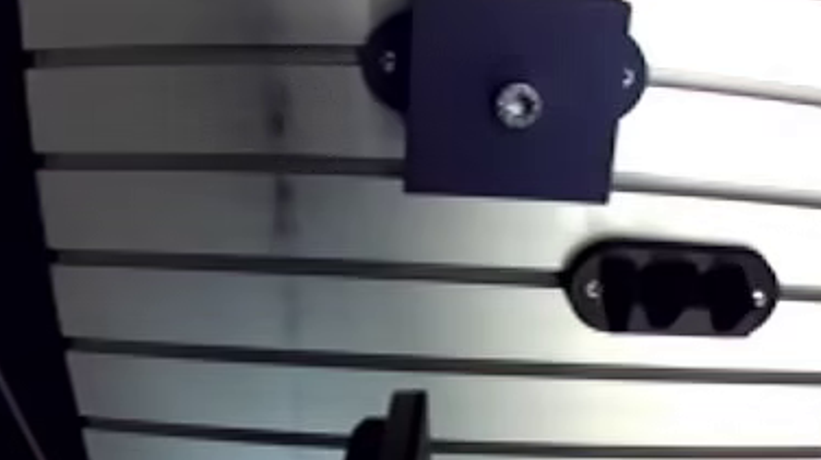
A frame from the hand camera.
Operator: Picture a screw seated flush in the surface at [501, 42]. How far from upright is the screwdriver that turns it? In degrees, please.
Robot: 1
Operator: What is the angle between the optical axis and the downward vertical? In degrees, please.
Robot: 22
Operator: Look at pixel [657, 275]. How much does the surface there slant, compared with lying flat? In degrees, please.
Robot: 32
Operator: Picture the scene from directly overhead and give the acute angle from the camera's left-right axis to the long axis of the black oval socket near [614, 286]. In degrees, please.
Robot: 2
